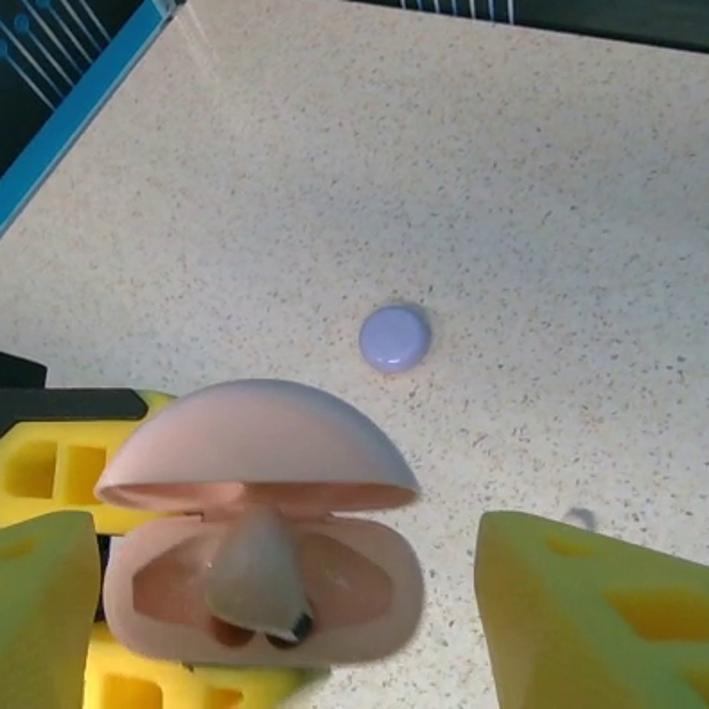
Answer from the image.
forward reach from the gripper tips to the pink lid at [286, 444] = 0.3 inches.
